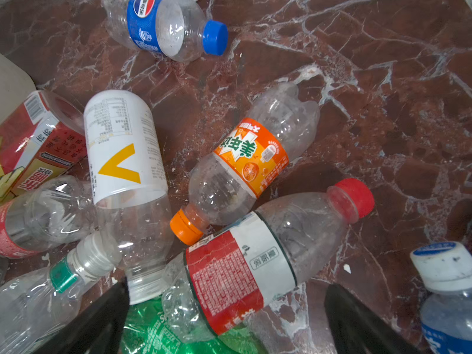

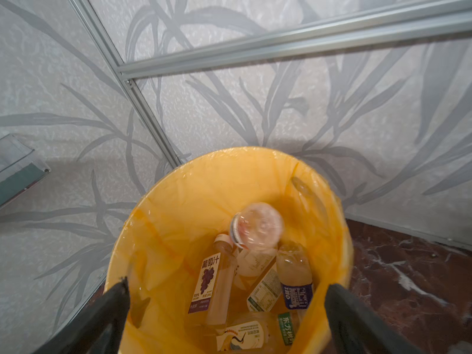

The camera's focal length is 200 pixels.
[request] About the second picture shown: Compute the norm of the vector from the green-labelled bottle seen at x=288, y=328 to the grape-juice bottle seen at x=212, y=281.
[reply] 13.1cm
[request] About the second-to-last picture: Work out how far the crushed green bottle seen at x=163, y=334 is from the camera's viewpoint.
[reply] 15.0cm
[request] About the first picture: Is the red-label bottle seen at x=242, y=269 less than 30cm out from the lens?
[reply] yes
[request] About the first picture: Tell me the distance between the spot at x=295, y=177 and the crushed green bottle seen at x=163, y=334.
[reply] 17.5cm
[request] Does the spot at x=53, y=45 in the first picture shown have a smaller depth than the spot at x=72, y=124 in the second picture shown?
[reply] yes
